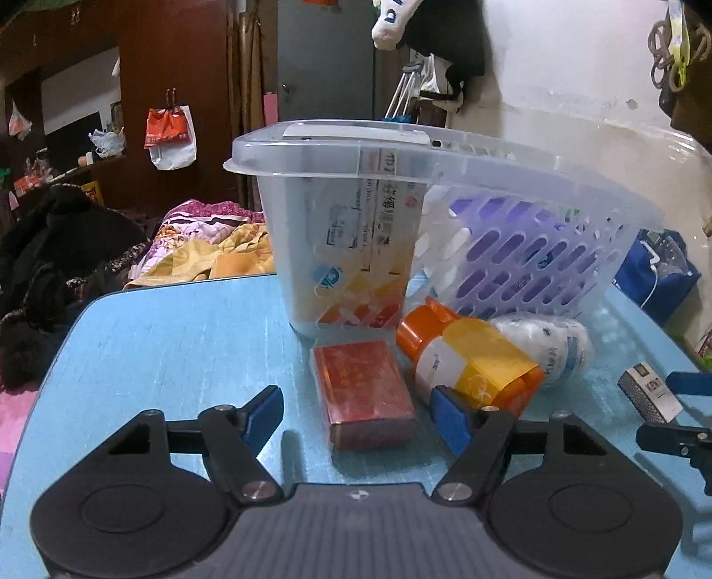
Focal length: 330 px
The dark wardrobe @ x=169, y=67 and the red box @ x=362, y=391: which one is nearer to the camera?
red box

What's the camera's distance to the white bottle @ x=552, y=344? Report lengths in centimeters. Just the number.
17.2

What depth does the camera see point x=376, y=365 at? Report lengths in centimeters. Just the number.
16.5

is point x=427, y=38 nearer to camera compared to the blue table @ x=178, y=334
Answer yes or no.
No

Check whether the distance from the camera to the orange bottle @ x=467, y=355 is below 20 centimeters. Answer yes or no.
Yes

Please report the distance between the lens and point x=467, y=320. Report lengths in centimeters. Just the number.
17.2

